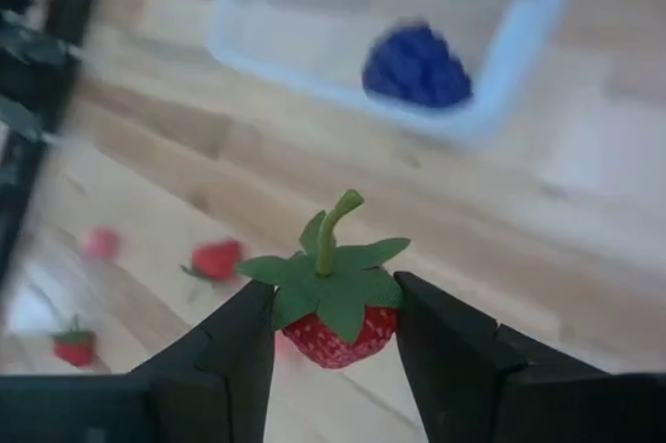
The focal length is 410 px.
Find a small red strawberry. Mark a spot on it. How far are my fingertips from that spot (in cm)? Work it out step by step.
Where the fingertips would meet: at (334, 287), depth: about 10.9 cm
Small red strawberry: at (74, 342), depth: about 38.7 cm
Ahead = object depth - fingertip depth = 38.7 - 10.9 = 27.8 cm
Right of the fingertips: about -21.8 cm
Down from the fingertips: about 10.0 cm
Total distance = sqrt(ahead^2 + right^2 + down^2) = sqrt(27.8^2 + (-21.8)^2 + 10.0^2) = 36.7 cm
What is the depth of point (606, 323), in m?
0.19
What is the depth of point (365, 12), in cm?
28.2
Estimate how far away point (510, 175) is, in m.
0.22
